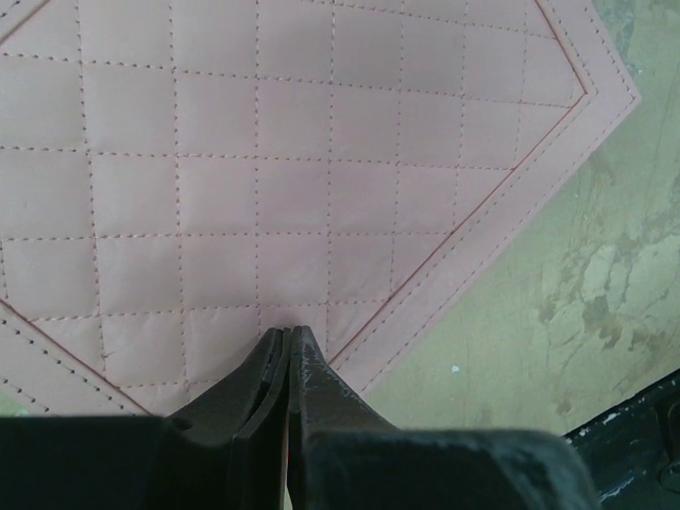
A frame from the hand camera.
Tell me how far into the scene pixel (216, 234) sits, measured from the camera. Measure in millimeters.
138mm or so.

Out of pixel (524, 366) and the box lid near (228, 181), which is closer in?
The box lid near (228, 181) is in front.

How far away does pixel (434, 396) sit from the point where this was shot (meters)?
0.306m.

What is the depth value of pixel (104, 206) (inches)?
It's about 4.9in away.

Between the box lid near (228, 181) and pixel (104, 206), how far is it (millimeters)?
approx 36mm

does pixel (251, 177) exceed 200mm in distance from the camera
no

